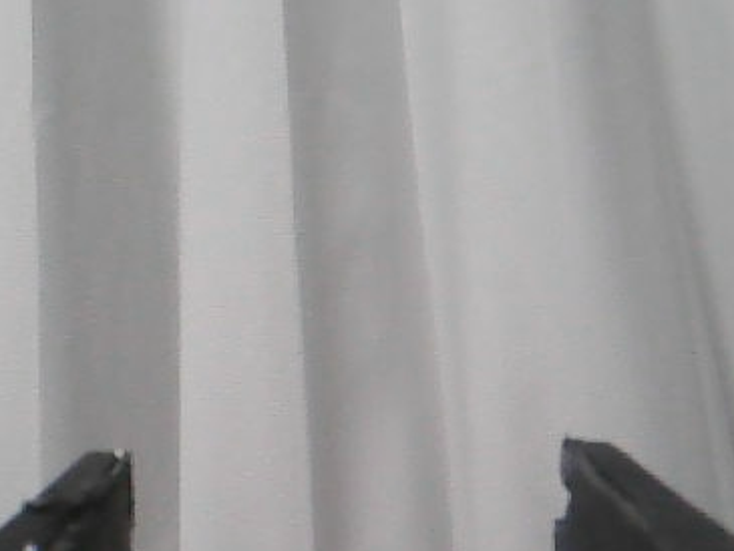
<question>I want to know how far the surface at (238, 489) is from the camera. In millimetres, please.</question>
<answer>It's about 640 millimetres away.</answer>
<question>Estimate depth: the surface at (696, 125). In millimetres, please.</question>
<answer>675 millimetres.</answer>
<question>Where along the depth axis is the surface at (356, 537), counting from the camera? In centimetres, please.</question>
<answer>Estimated at 65 centimetres.</answer>
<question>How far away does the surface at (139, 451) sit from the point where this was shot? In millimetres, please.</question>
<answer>The depth is 654 millimetres.</answer>
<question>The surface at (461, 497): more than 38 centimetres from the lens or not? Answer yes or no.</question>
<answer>Yes</answer>
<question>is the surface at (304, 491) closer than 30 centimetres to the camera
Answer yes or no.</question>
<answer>No</answer>
